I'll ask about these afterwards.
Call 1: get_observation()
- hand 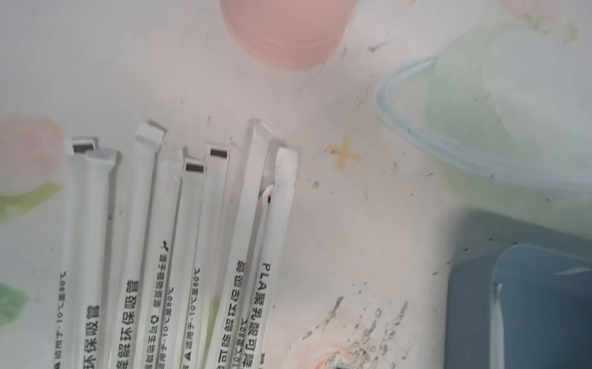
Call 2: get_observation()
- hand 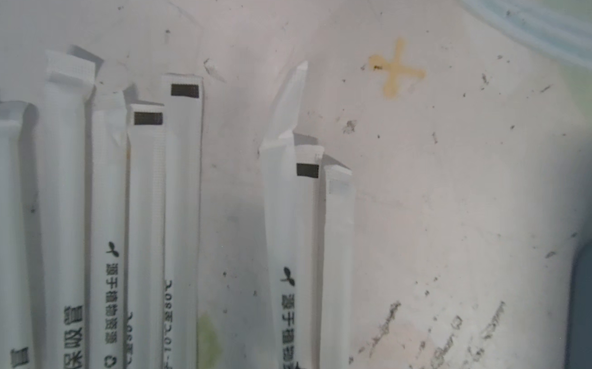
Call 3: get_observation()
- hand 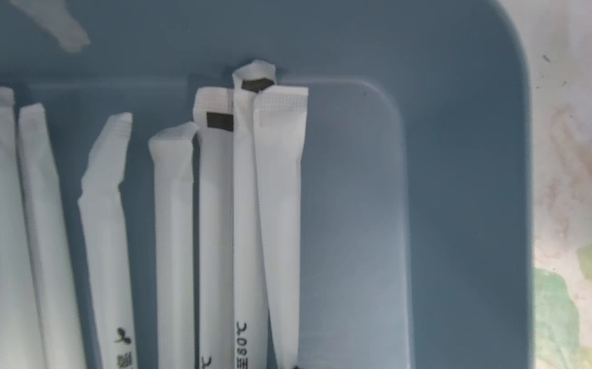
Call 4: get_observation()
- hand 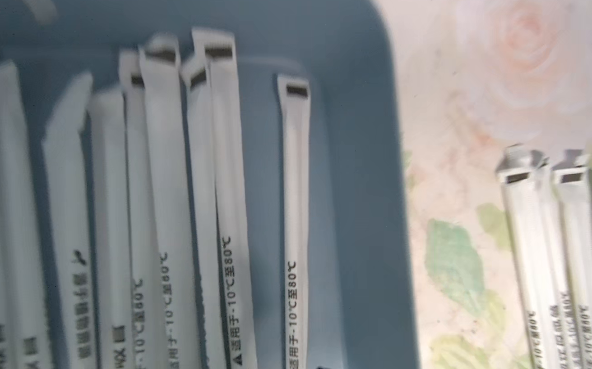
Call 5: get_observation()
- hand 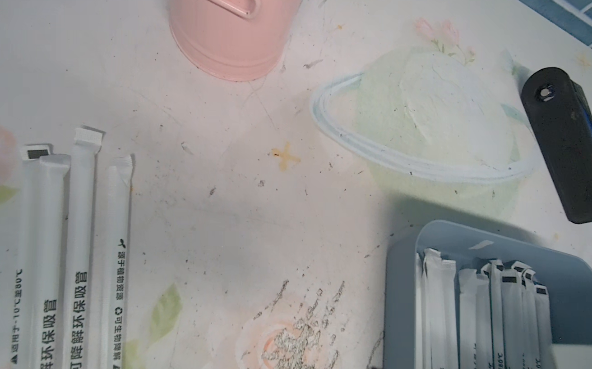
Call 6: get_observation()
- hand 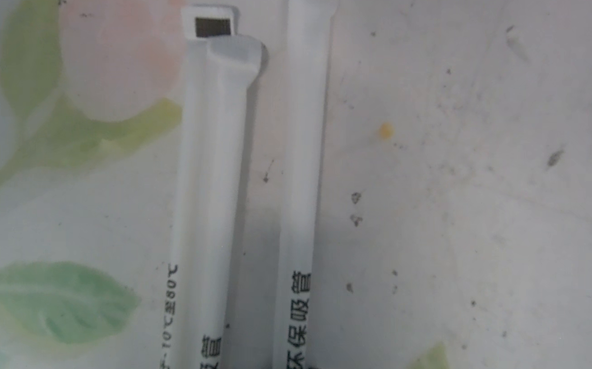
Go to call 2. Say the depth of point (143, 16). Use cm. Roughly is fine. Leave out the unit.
12
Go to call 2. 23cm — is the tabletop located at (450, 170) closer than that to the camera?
yep
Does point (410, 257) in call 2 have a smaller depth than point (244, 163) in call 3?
nope
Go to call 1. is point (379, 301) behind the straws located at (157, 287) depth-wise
yep
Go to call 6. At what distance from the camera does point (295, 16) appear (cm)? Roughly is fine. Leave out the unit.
9
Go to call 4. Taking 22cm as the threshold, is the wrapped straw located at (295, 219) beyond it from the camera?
nope
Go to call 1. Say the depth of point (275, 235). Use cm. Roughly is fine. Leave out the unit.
19
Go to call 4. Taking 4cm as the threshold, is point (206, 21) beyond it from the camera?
yep
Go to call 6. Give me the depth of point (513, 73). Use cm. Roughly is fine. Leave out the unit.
9
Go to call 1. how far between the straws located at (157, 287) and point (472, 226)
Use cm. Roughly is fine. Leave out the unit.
21
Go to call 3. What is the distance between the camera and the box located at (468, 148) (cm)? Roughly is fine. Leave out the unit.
9
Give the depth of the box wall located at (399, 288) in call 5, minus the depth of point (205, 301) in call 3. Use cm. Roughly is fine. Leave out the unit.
12
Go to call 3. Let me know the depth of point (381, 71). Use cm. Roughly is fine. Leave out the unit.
10
